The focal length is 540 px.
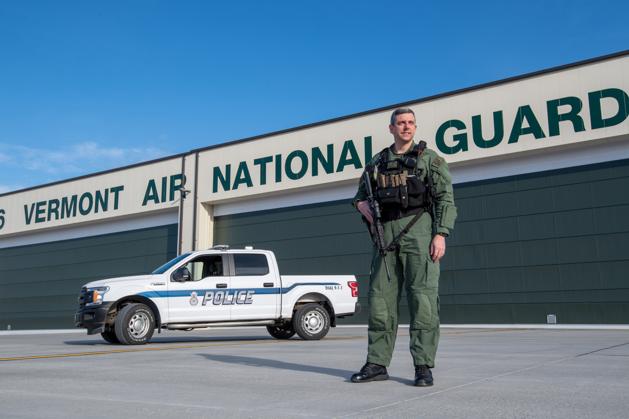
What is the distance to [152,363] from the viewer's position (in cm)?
612

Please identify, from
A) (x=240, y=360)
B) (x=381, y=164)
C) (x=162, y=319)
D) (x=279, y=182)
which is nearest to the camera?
(x=381, y=164)

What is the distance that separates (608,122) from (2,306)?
32.8 metres

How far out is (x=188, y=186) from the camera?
25.9 meters

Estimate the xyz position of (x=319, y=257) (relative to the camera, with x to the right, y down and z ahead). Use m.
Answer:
(0.19, 1.99, 22.34)

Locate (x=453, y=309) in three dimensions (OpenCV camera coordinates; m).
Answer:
(4.95, 3.57, 19.17)

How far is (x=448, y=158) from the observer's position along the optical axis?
1936 centimetres

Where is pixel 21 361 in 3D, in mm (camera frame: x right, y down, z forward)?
(-3603, 1866, 6602)

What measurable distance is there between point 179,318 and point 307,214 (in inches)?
491

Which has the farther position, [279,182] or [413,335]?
[279,182]

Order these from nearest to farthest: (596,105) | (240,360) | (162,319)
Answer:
1. (240,360)
2. (162,319)
3. (596,105)

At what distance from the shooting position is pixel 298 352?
7.56m

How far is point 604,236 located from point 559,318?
116 inches

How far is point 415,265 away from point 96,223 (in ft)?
92.3

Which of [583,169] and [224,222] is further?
[224,222]

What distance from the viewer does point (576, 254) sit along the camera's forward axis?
56.2 feet

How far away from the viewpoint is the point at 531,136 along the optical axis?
17.8 metres

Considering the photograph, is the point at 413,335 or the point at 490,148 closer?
the point at 413,335

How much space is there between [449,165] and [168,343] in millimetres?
13417

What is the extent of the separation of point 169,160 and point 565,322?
19094mm

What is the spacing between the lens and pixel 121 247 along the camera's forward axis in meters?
28.1

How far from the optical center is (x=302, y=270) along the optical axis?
22.8 meters

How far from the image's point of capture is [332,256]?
2200cm
